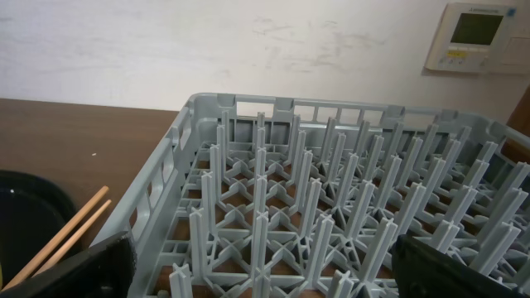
* **fingers to the grey plastic lattice rack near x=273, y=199 forward along the gripper's axis:** 23.0 cm.
* **gripper lateral delta to the grey plastic lattice rack:** Right: 1.3 cm.
